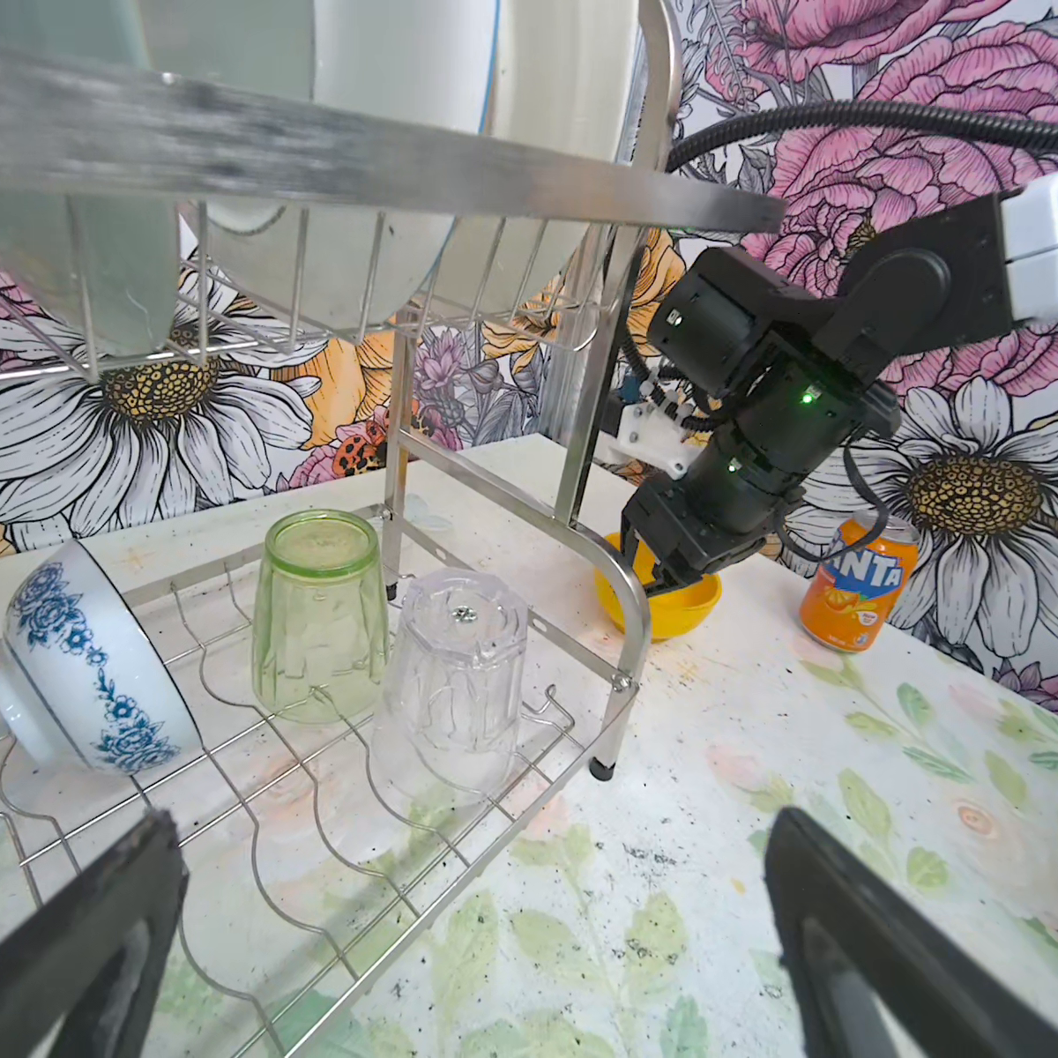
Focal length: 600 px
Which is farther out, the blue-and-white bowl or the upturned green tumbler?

The upturned green tumbler.

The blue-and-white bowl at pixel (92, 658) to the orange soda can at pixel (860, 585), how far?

561 mm.

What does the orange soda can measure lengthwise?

108 mm.

